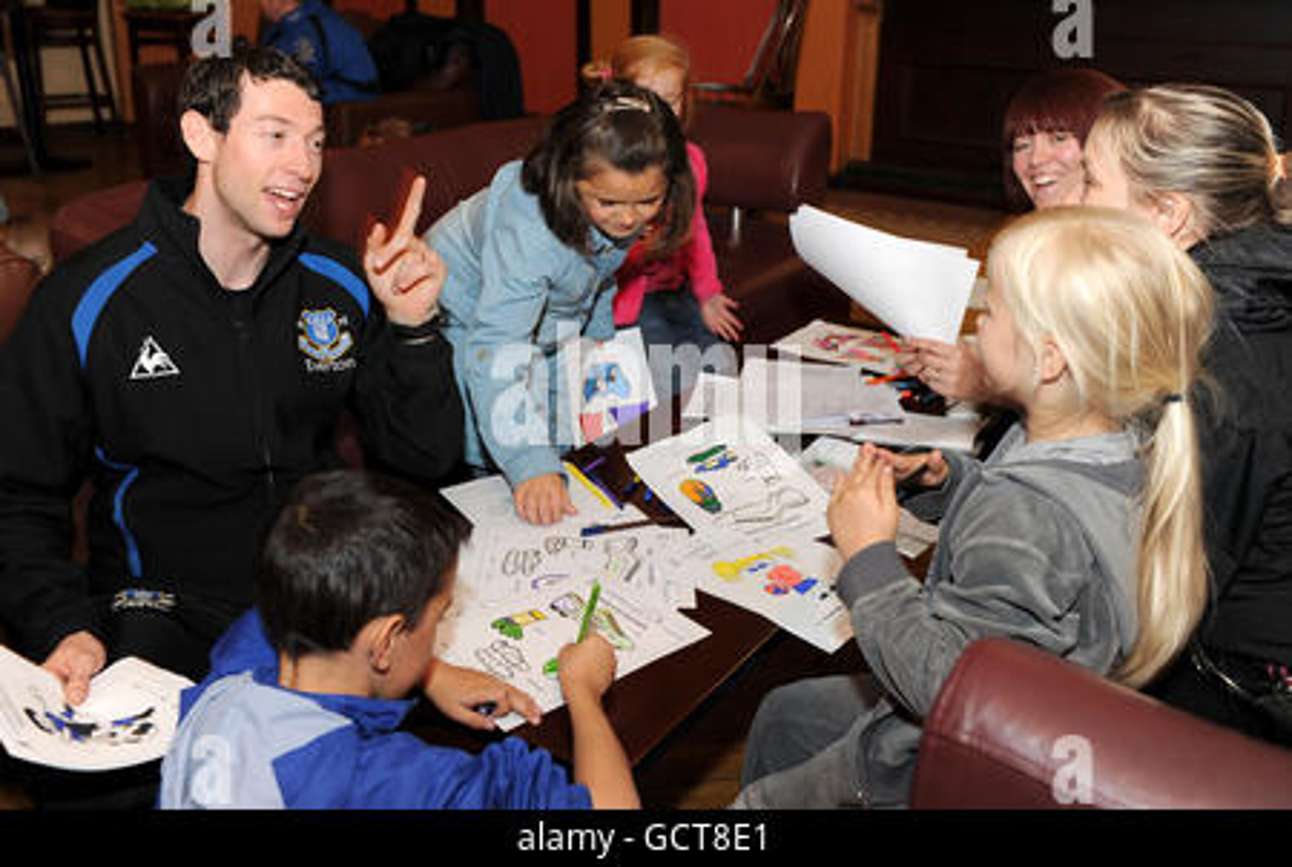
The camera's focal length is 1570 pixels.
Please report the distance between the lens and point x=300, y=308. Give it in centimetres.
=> Roughly 204cm from the viewpoint.
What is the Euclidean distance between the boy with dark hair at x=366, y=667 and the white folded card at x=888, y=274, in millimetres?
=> Approximately 1041mm.
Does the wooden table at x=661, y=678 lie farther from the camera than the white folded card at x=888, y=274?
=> no
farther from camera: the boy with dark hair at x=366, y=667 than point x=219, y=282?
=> no
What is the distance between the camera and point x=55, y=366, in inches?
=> It's 74in away.
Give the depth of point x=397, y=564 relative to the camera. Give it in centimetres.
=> I'd say 150cm.
